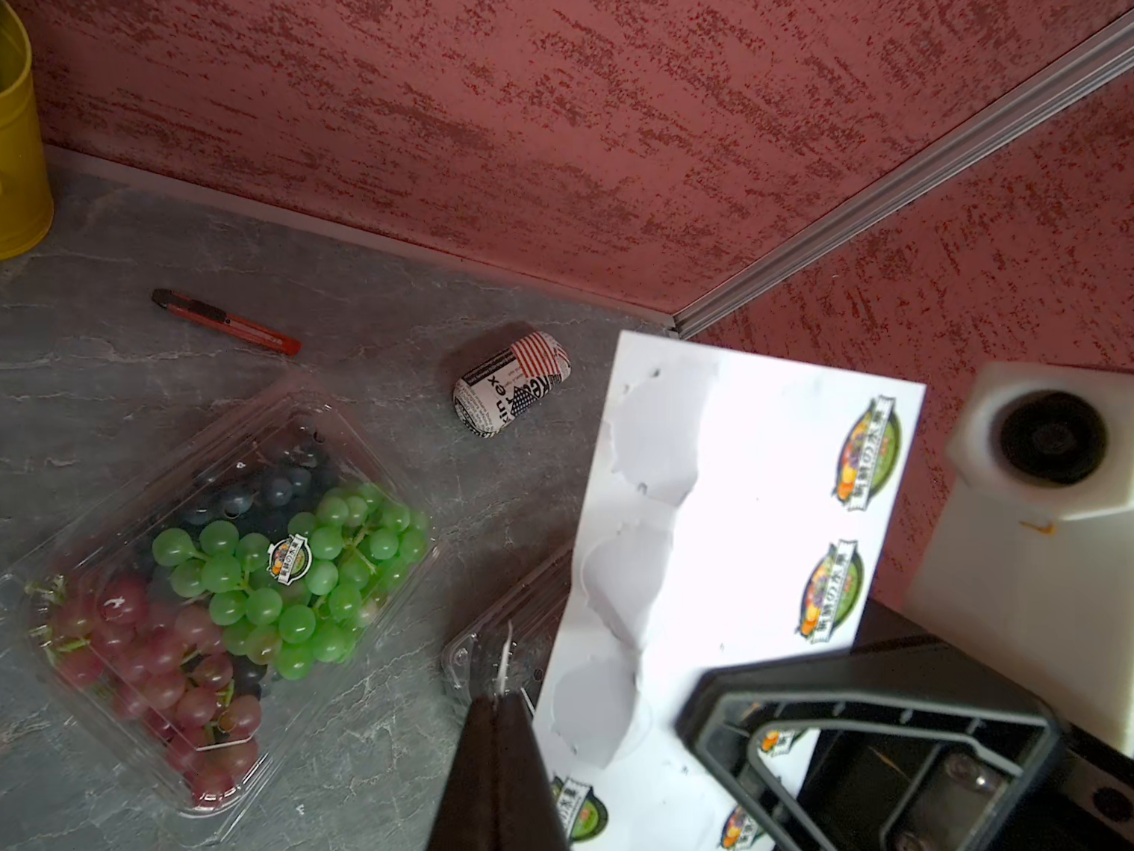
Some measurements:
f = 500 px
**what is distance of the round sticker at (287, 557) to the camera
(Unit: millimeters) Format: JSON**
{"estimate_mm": 272}

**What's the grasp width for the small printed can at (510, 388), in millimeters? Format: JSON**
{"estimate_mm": 57}

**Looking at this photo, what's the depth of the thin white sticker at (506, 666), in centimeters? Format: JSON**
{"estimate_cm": 33.7}

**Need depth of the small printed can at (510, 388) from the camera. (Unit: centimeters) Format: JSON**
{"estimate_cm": 48.4}

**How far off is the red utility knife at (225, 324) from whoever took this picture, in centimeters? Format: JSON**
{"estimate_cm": 37.7}

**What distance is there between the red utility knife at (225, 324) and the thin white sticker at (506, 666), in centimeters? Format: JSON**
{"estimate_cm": 30.8}

